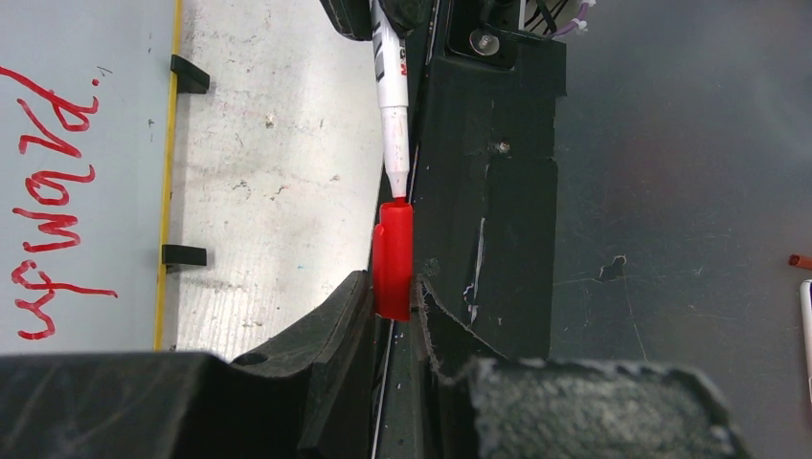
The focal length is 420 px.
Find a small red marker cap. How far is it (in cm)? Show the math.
Position in the image: (393, 229)
Opposite edges: (392, 203), (392, 318)
Apparent span = 318 − 203 = 115 px
Real span ≈ 3.9 cm
Depth = focal length × real span ÷ apparent span = 420 × 3.9 ÷ 115 = 14.2 cm
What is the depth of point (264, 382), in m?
0.042
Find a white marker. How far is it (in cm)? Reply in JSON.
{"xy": [390, 47], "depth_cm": 12.5}
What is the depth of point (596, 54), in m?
0.425
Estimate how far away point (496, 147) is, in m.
0.374
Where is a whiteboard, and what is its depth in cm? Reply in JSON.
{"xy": [85, 48], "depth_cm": 23.9}
